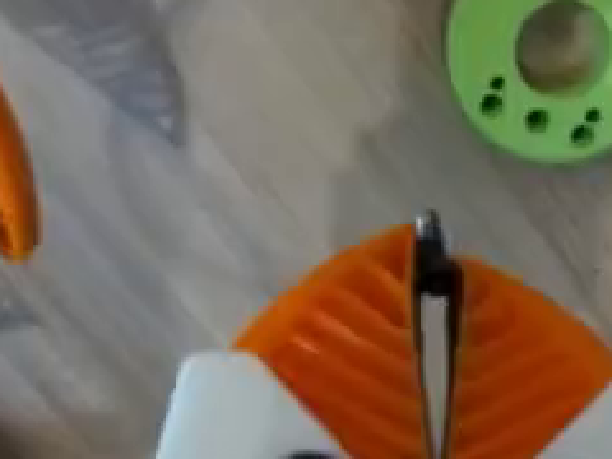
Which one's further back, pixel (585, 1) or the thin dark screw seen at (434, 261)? pixel (585, 1)
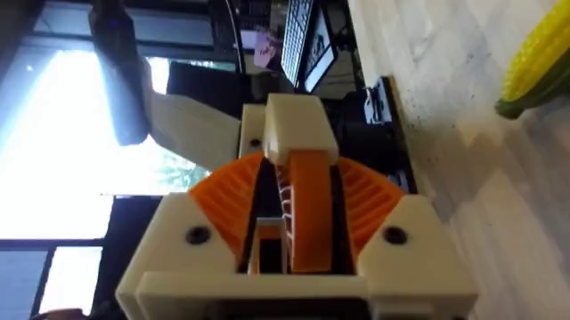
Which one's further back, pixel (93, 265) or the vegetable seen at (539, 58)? pixel (93, 265)
